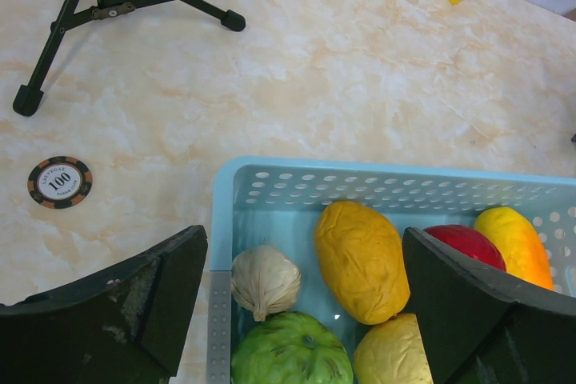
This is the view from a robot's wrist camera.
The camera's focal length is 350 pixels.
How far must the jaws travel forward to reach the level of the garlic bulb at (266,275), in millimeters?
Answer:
approx. 21 mm
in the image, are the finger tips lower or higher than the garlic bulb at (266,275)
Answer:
higher
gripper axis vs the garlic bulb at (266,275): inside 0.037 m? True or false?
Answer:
false
